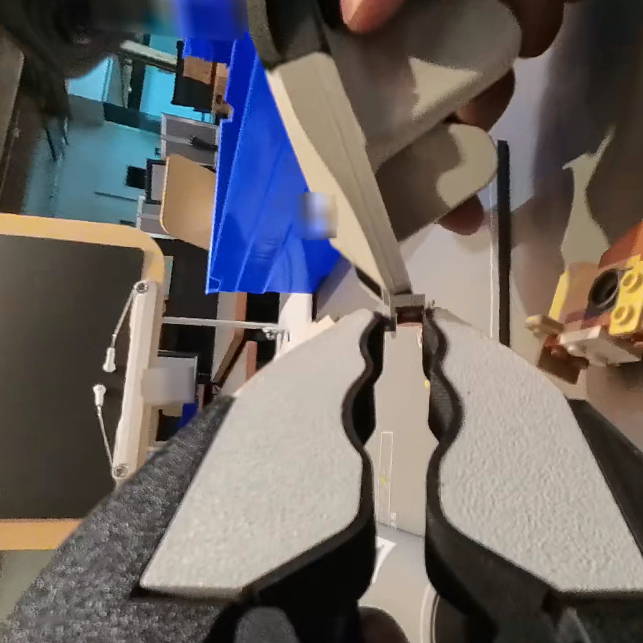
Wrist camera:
how far away is the point at (468, 48) from the camera in this shot
A rough figure will do.
0.12 metres.
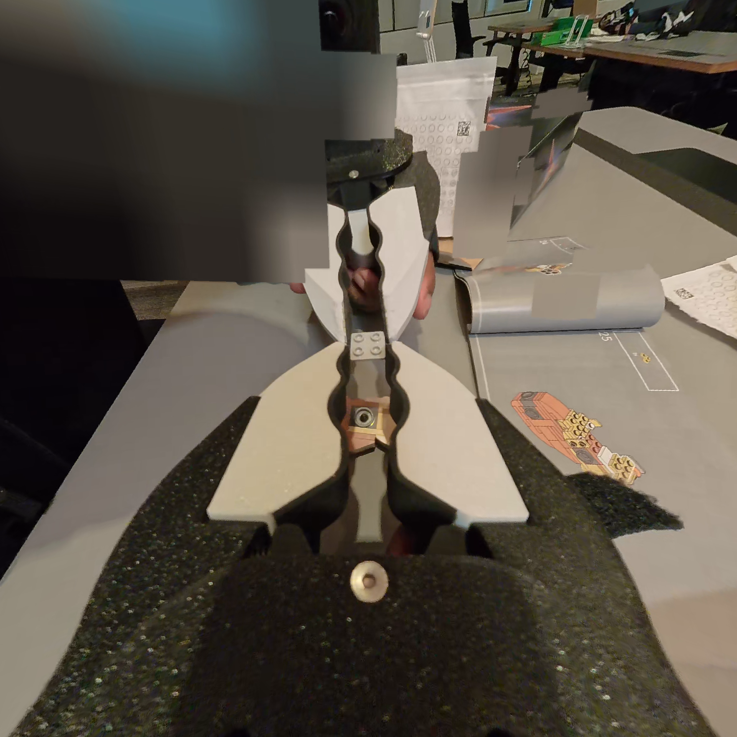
how far away is the point at (694, 298) from the camera in this shot
A rough figure will do.
0.24 metres.
